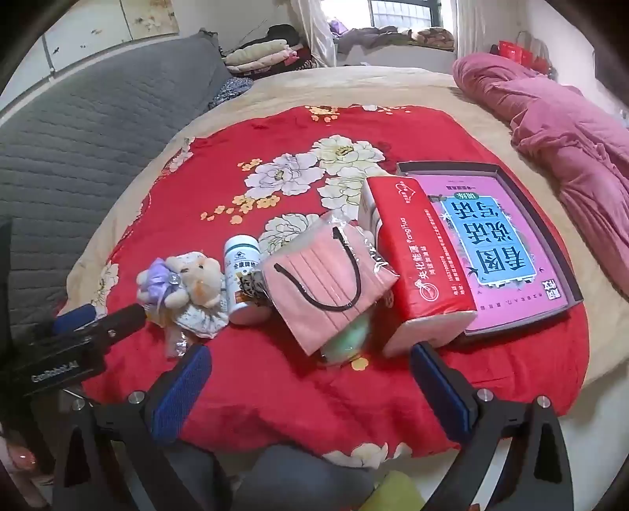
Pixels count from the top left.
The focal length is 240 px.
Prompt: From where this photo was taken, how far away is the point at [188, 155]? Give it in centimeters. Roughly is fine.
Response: 60 cm

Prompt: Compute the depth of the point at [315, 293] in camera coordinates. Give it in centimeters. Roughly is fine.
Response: 19 cm

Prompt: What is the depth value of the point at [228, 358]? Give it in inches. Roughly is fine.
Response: 9 in

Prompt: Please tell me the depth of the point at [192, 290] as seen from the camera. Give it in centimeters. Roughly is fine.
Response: 24 cm

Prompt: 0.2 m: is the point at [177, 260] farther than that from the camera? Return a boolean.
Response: True

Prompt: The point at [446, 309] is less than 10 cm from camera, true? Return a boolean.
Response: False

